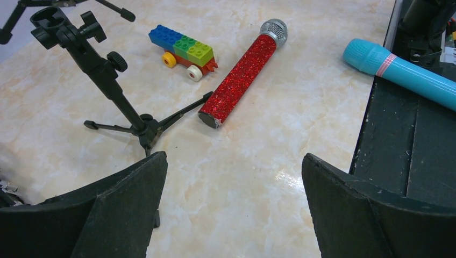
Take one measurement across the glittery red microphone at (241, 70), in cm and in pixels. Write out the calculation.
Actual span: about 3.7 cm
Opposite edges: (235, 65), (253, 79)
Span in pixels = sqrt((253 - 235)^2 + (79 - 65)^2) = 23 px
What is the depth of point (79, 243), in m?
0.067
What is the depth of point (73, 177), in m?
0.335
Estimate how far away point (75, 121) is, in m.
0.390
